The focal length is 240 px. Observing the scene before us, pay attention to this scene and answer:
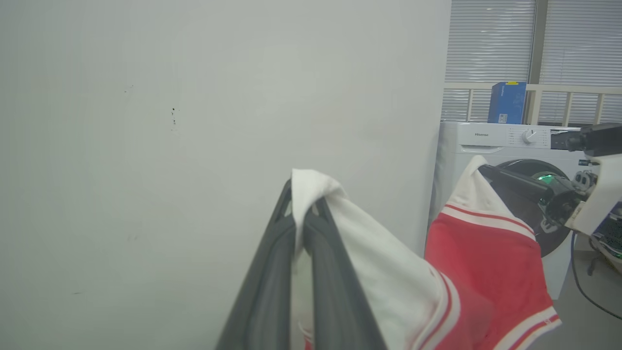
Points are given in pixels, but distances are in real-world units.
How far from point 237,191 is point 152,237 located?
215 millimetres

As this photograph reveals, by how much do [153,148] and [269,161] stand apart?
27.8cm

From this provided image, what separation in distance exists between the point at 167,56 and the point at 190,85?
7.2 centimetres

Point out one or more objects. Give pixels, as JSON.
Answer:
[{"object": "garment", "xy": [477, 191]}, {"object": "blue box", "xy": [507, 102]}, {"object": "white washing machine", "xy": [500, 141]}]

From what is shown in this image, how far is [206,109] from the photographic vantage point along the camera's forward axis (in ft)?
1.844

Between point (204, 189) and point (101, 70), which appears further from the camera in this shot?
point (204, 189)

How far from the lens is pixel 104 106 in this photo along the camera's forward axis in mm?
454

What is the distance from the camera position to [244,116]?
0.614m

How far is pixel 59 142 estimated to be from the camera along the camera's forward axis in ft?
1.376

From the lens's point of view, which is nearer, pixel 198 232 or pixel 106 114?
pixel 106 114

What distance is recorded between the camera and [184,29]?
51.8 cm

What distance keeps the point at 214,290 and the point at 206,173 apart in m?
0.312

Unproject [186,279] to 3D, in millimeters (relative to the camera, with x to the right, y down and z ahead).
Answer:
(-301, 277, 575)

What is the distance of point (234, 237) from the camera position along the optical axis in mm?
632

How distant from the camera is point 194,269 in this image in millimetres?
583

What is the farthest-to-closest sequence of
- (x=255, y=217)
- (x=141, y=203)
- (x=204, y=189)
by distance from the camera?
(x=255, y=217)
(x=204, y=189)
(x=141, y=203)

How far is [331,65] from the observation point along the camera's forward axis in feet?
1.976

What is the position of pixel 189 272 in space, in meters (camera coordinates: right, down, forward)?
(-0.294, 0.259, 0.578)
